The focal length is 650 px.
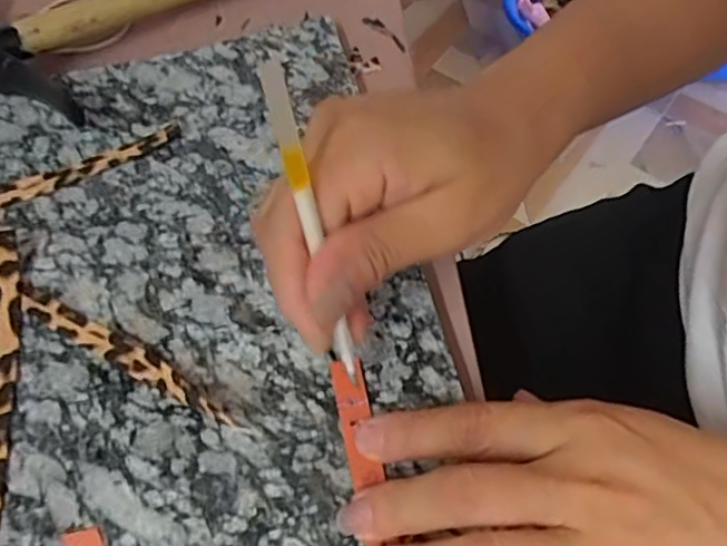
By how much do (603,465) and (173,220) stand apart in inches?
8.10

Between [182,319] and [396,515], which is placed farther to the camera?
[182,319]

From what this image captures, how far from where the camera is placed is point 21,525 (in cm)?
23.9

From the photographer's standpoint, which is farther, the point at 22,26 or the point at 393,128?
the point at 22,26

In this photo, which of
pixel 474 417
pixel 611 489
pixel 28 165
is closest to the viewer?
pixel 611 489

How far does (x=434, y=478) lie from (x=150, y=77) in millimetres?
254

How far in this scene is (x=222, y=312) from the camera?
0.902 feet

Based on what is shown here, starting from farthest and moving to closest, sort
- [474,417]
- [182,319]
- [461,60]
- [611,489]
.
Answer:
[461,60] > [182,319] > [474,417] > [611,489]

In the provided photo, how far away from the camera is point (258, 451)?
24.7 cm

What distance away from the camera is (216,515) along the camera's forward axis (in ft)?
0.780

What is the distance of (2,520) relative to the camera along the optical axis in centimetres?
23.9

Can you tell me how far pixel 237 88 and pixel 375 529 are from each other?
0.226 m

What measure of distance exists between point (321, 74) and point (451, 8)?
110.0 centimetres

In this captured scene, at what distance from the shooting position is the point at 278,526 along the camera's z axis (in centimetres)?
23.5

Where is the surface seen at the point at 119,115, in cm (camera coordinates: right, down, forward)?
(-12.5, -8.1, 33.0)

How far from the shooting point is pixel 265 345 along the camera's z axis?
0.267 m

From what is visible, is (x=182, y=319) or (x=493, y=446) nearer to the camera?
(x=493, y=446)

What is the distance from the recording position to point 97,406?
25.9 centimetres

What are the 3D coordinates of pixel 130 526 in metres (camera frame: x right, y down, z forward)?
(-0.083, 0.091, 0.237)

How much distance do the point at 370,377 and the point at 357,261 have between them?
76mm

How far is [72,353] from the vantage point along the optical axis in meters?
0.270

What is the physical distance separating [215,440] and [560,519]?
0.419ft

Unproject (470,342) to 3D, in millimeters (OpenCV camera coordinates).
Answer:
(48, 31, 290)
